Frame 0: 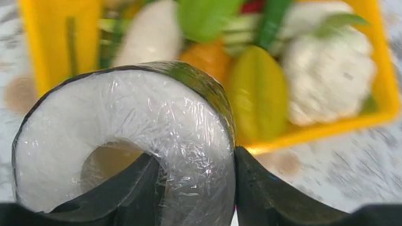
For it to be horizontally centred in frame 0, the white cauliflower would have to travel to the left.
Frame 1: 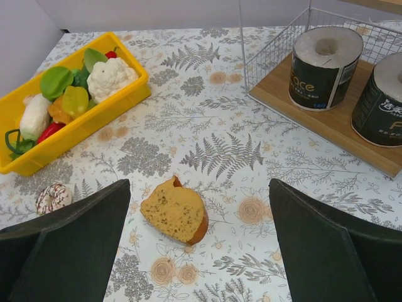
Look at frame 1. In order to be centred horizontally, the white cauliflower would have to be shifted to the right.
